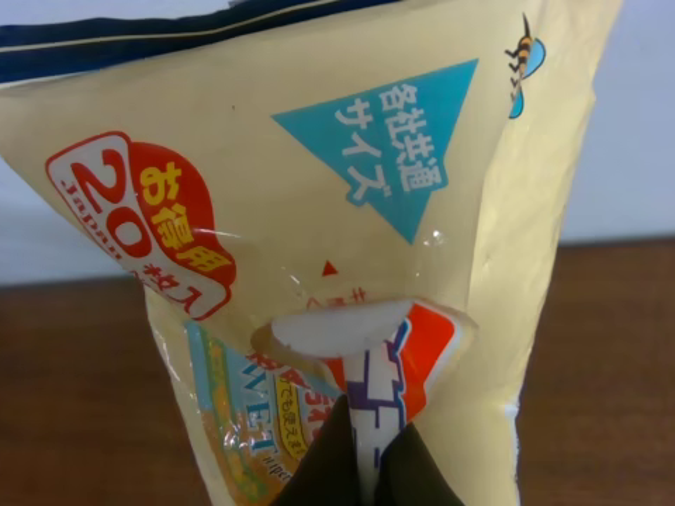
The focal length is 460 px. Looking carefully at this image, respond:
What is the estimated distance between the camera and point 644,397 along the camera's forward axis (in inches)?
7.67

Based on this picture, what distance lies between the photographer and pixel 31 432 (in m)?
0.304

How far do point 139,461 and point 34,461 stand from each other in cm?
8.0

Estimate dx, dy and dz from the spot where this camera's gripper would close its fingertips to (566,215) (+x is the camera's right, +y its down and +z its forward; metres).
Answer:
(0.111, -0.053, 0.130)

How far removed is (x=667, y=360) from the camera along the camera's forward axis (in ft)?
0.650

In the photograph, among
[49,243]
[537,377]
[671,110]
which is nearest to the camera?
[671,110]

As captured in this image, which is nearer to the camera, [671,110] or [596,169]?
[671,110]

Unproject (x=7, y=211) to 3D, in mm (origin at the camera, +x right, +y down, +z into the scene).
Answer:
(-198, -25, 286)

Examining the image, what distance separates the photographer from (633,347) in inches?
8.09

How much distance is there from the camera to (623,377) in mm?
201

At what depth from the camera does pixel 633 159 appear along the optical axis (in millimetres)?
184

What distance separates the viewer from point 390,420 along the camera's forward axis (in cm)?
7.6

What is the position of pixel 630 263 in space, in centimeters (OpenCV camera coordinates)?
(15.1, 0.5, 22.4)

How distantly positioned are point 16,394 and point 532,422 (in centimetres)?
33.3

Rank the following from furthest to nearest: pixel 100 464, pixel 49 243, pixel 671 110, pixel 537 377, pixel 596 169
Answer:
1. pixel 49 243
2. pixel 100 464
3. pixel 537 377
4. pixel 596 169
5. pixel 671 110

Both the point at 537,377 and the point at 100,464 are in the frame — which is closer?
the point at 537,377

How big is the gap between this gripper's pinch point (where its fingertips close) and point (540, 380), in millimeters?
153

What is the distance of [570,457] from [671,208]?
12.7 centimetres

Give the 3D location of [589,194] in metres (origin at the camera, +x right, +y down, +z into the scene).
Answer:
(0.120, -0.028, 0.208)

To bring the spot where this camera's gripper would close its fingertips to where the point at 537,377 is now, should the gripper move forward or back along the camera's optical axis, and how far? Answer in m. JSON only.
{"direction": "forward", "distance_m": 0.120}

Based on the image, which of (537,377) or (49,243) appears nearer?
(537,377)

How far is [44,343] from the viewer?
33.9 cm

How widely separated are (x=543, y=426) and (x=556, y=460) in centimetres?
1.5

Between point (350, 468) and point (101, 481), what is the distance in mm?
265

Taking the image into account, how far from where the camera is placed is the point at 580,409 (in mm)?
202

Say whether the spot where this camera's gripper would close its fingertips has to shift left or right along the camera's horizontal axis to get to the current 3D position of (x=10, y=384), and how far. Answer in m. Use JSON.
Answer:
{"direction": "left", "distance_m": 0.233}

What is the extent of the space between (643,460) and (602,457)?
0.016 metres
